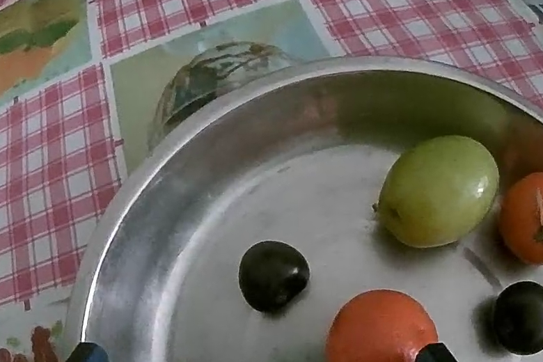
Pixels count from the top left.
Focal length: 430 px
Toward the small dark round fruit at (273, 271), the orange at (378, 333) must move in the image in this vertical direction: up.
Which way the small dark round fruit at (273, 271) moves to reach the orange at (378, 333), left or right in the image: right.
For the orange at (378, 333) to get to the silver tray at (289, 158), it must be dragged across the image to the left.
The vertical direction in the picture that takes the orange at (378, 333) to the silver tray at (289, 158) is up.
